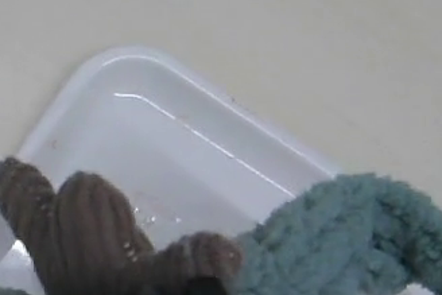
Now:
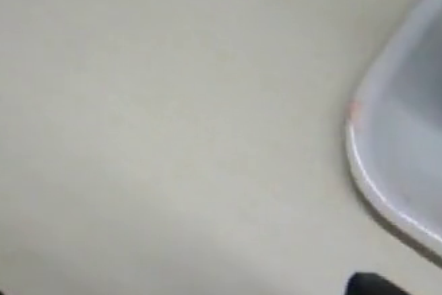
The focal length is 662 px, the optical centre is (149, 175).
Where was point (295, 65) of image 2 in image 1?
out of view
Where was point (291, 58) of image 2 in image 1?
out of view
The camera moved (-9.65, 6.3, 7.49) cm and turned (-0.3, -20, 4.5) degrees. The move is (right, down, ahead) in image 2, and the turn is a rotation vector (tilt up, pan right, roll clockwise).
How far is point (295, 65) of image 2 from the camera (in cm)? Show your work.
Same point in image 1: out of view, so can't triangulate
Estimated depth ≈ 21.5 cm
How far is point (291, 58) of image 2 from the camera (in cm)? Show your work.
Same point in image 1: out of view, so can't triangulate
Estimated depth ≈ 21.6 cm
